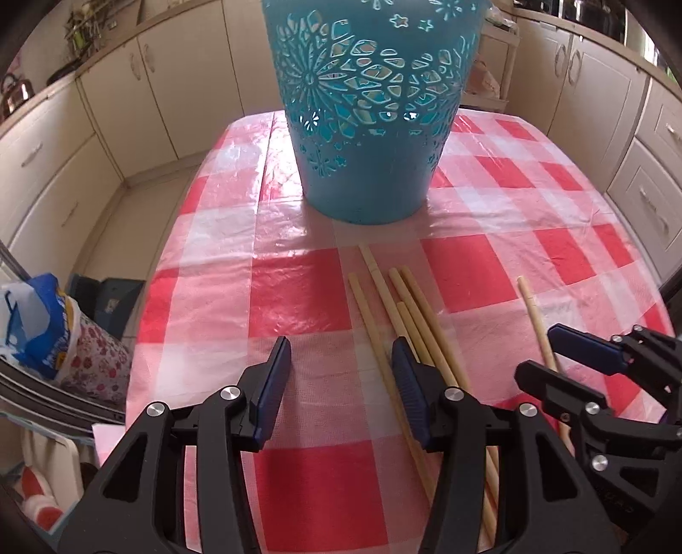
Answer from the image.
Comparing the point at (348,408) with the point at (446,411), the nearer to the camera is the point at (446,411).
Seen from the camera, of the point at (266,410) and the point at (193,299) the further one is the point at (193,299).
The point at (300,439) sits 4.0 in from the camera.
